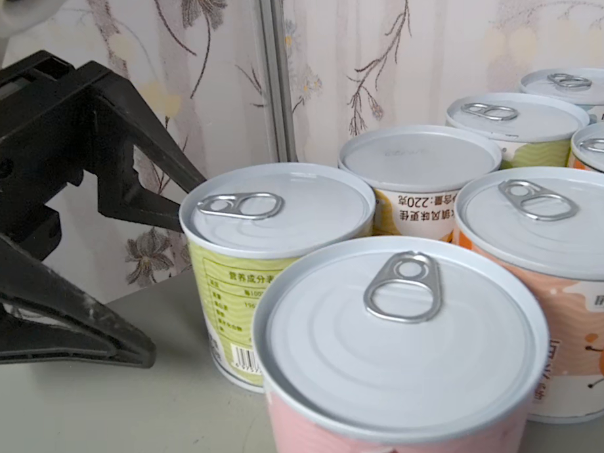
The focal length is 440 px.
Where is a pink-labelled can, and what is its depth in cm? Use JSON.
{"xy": [398, 332], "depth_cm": 11.7}
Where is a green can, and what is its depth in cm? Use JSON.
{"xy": [262, 215], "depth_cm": 17.3}
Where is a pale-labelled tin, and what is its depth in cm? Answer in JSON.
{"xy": [595, 239], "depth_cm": 14.7}
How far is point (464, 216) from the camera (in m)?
0.164
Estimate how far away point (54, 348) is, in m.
0.167
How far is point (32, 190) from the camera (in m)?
0.184
